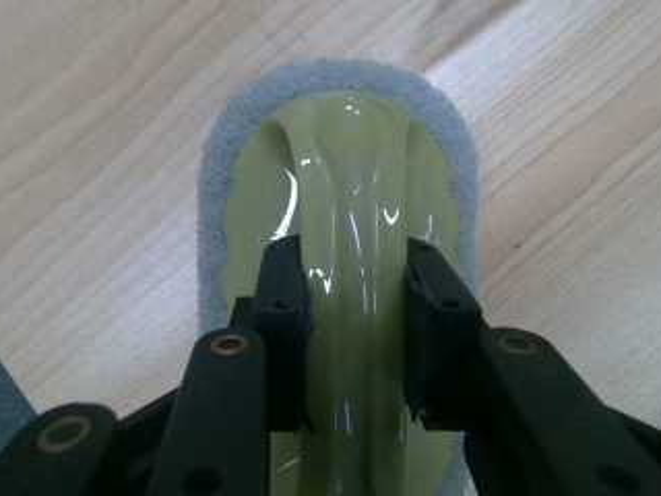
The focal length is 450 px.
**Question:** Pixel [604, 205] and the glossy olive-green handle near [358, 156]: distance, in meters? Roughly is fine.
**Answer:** They're about 0.11 meters apart.

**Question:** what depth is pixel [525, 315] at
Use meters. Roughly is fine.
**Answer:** Estimated at 0.16 meters.

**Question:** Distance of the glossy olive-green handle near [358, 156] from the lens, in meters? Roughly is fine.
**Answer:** Approximately 0.10 meters.

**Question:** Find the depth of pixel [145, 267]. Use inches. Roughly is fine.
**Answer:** Looks like 6 inches.

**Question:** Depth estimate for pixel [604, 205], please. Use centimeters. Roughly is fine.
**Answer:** It's about 16 centimeters away.

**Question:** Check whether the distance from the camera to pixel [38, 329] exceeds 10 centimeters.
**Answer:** yes

